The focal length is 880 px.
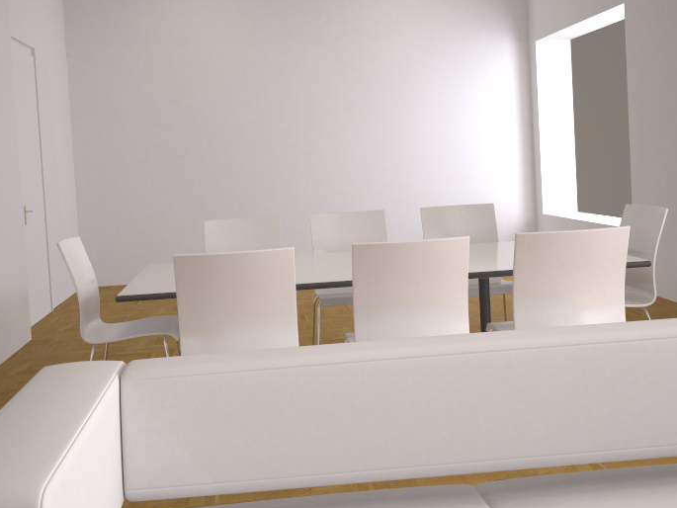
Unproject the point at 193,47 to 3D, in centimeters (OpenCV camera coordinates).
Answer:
(-161, -228, 955)

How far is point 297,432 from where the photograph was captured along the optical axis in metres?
1.80

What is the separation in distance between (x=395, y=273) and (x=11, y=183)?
13.0 ft

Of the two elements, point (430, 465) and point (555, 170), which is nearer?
point (430, 465)

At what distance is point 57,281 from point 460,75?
491 centimetres

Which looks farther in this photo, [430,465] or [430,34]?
[430,34]

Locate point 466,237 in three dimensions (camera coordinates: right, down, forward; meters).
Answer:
(0.51, -0.07, 3.50)

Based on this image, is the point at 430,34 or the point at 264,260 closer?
the point at 264,260

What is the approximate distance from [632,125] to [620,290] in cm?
420

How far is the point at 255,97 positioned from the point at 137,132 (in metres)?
1.36

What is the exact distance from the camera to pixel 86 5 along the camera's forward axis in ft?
30.8

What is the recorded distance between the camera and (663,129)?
22.6 feet

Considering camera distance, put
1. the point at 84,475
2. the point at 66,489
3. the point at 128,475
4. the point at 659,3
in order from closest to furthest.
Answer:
the point at 66,489, the point at 84,475, the point at 128,475, the point at 659,3

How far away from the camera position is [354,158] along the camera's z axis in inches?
388

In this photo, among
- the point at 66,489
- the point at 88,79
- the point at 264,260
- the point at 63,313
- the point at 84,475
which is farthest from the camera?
the point at 88,79

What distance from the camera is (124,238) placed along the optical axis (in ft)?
31.8

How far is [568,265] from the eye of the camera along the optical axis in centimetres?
358

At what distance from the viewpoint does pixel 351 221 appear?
5.52 meters

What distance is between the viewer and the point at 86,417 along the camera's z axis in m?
1.49

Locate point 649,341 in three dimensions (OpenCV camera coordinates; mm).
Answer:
(661, 184, 1893)

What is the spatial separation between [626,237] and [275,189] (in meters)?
6.53

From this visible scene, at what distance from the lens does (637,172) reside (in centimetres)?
742

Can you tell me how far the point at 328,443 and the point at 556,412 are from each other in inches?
18.8
